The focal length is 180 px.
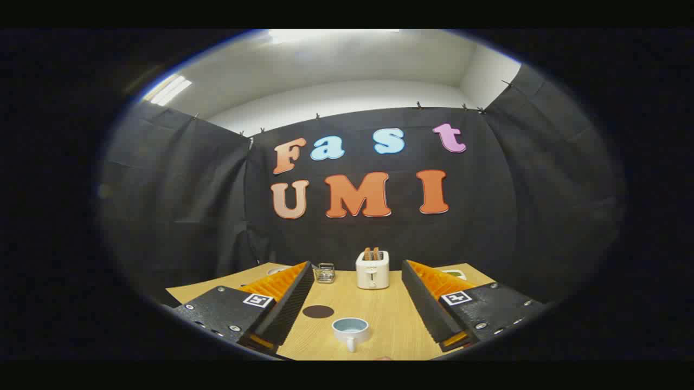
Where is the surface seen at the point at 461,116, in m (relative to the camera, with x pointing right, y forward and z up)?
(0.733, 0.877, 0.656)

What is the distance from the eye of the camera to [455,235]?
84.7cm

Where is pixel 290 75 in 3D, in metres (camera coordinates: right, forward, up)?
(-0.676, 1.393, 1.646)

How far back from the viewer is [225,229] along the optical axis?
1.089 meters

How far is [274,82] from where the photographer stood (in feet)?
4.814

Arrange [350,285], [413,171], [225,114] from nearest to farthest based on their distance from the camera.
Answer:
[350,285], [413,171], [225,114]

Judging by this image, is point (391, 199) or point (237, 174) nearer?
point (391, 199)

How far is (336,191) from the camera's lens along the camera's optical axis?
106.0 cm

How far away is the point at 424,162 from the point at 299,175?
2.630ft

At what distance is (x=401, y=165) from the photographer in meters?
0.964

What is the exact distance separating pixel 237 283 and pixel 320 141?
1129mm

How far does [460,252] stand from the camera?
82.6cm

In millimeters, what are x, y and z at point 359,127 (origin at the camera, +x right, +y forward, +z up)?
(54, 1065, 566)

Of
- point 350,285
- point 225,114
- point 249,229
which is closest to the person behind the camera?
point 350,285

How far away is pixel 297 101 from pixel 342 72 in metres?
0.624

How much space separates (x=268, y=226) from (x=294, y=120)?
1.172 metres

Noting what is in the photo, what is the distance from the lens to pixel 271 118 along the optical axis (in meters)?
1.583

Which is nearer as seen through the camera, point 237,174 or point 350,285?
point 350,285

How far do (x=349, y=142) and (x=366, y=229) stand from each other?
24.57 inches

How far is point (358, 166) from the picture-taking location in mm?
1036

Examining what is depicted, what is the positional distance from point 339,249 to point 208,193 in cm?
107.7

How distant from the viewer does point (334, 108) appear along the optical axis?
4.749 feet

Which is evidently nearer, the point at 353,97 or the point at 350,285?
the point at 350,285
